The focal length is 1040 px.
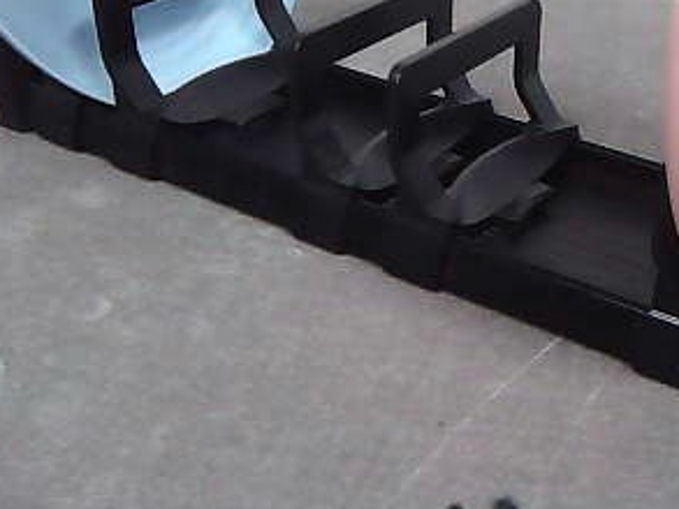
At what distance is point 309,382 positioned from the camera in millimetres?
336

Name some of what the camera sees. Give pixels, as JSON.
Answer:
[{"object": "black slotted dish rack", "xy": [643, 281]}]

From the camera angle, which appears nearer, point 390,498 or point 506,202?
point 390,498

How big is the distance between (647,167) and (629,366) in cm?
11.6

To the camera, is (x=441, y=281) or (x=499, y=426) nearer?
(x=499, y=426)

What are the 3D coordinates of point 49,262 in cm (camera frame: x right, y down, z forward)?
(-10.3, 0.3, 39.7)

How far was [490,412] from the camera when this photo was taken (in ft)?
1.057

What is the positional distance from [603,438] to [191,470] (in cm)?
12.2

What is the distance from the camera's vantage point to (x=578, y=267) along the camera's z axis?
1.260 ft

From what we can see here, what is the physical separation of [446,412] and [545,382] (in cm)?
3.7

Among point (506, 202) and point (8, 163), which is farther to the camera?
point (8, 163)

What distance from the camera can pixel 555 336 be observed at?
35.7 cm

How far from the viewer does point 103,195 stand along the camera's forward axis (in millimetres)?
441

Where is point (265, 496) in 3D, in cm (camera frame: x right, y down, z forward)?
(-2.0, 6.7, 29.4)

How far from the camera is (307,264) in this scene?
1.299ft

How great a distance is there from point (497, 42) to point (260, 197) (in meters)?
0.111

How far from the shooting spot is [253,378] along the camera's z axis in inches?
13.32

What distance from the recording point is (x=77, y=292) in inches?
14.98
